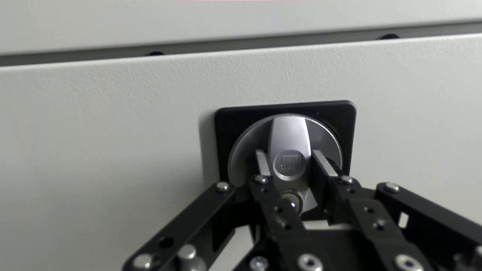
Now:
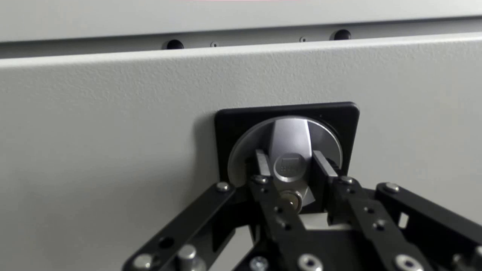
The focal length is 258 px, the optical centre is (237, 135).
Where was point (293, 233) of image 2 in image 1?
on the gripper
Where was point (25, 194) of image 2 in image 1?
out of view
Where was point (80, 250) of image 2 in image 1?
out of view
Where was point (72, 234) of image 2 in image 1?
out of view
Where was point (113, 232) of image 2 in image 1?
out of view
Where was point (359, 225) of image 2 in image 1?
on the gripper
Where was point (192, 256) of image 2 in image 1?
on the gripper
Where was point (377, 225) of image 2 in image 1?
on the gripper
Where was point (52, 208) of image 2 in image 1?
out of view
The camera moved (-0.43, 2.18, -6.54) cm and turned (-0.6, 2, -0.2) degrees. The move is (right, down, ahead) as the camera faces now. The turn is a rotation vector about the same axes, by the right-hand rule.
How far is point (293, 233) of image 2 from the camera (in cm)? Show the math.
Same point in image 1: it moves with the camera, so can't triangulate
Depth by eye ≈ 8.3 cm
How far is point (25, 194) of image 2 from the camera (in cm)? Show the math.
Same point in image 1: out of view, so can't triangulate
Depth by eye ≈ 18.5 cm
